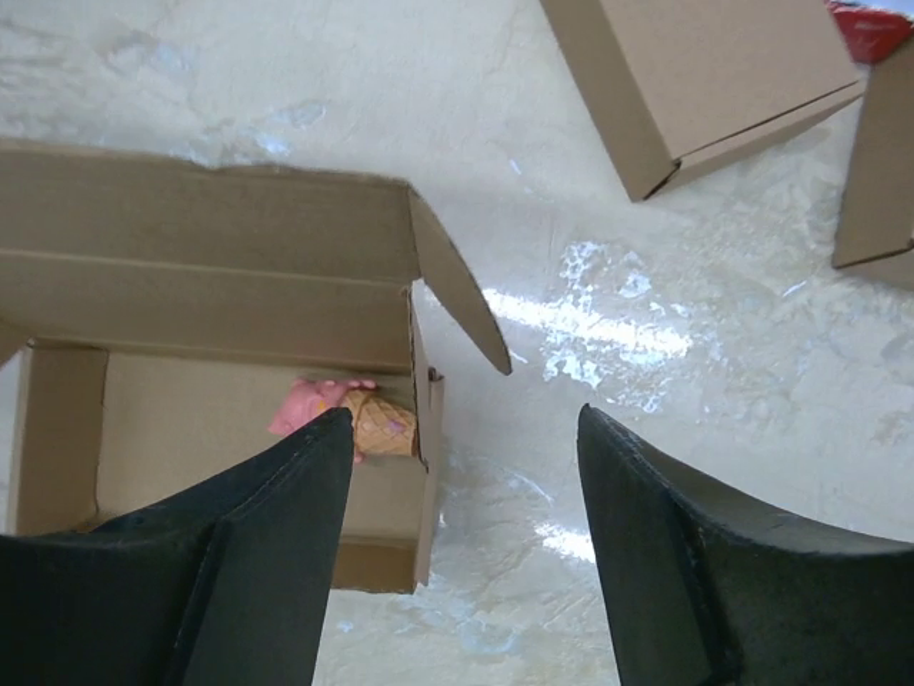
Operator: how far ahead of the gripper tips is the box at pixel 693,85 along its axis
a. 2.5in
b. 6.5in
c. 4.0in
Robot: b.
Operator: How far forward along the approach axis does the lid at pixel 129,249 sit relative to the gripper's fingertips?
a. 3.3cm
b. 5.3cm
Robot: a.
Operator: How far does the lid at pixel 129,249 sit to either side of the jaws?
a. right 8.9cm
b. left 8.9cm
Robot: b.
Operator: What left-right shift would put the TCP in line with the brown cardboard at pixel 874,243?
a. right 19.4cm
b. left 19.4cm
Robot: a.
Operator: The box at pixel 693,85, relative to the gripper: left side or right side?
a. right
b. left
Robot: a.
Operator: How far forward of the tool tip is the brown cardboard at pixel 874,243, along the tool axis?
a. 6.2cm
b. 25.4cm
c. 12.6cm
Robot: c.
